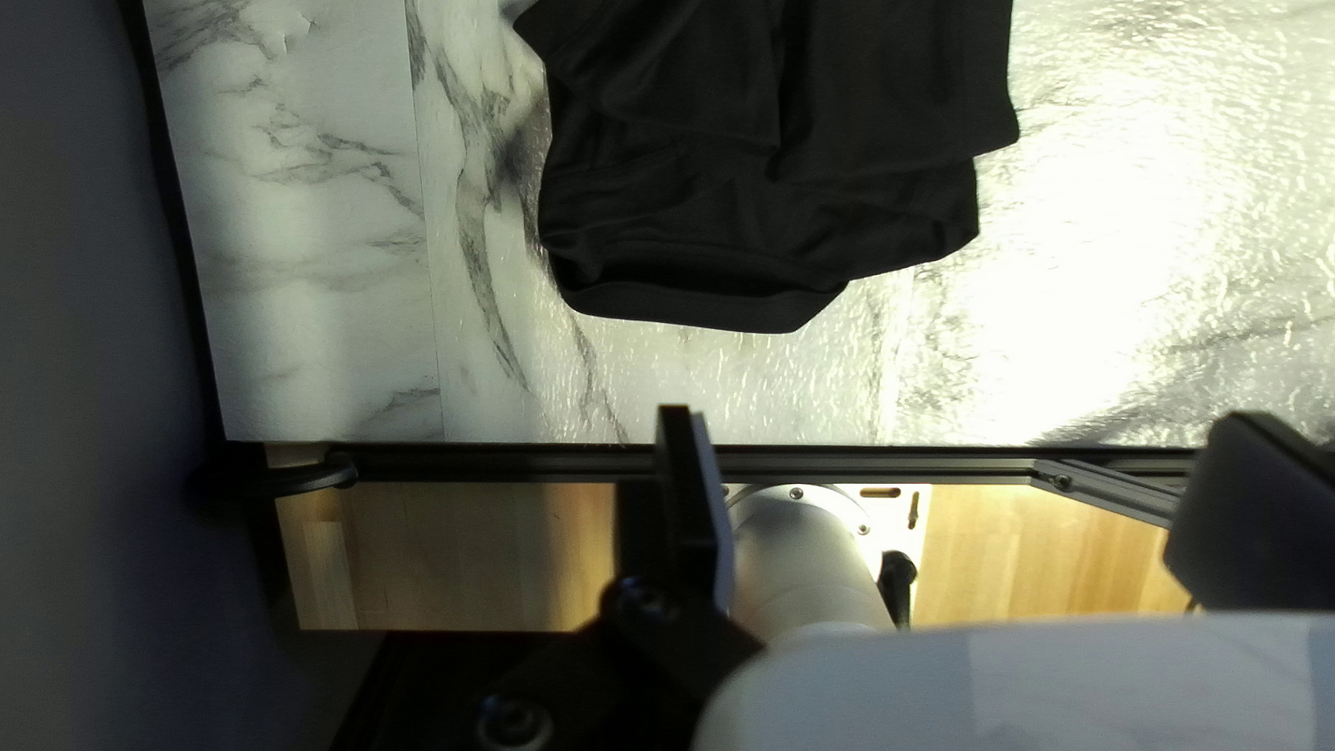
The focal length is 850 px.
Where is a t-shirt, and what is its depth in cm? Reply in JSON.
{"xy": [769, 188], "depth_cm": 50.0}
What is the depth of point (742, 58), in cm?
47.1
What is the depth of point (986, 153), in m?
0.486
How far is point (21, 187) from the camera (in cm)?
43.8
